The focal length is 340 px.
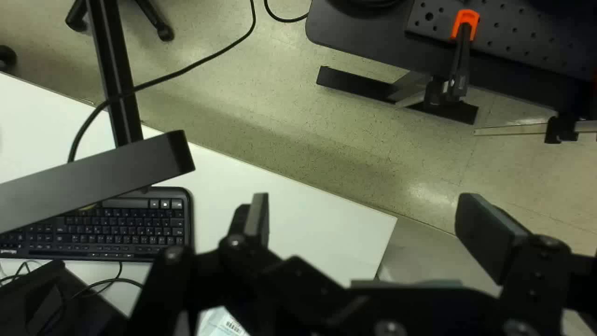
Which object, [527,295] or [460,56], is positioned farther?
[460,56]

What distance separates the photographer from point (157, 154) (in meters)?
0.243

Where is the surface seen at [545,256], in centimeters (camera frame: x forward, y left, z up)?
(11.0, -7.9, -2.8)

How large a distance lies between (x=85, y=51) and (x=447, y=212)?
1.769 m

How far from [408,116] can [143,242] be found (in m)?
1.139

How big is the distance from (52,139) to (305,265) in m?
0.848

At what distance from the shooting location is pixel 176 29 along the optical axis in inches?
59.88

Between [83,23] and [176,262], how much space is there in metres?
1.739

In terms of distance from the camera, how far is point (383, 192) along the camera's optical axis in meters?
1.504

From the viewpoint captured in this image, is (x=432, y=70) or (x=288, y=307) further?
(x=432, y=70)

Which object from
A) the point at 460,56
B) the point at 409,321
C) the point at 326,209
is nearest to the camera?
the point at 409,321

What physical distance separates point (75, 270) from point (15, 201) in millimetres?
708

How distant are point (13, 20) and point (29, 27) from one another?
0.269ft

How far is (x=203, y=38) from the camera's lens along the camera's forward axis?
4.974 feet

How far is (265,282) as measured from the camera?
9.4cm

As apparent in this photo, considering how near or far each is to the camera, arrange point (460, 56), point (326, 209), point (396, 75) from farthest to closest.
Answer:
1. point (396, 75)
2. point (326, 209)
3. point (460, 56)

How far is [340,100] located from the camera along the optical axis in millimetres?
1481

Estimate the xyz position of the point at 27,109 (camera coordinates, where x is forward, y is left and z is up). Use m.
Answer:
(0.741, 0.588, 0.129)

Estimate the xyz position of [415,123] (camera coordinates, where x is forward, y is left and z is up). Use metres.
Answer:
(1.464, -0.495, 0.195)

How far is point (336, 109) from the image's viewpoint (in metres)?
1.486

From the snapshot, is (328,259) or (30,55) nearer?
(328,259)

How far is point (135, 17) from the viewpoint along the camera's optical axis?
152.8 cm

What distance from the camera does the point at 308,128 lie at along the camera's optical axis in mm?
1506
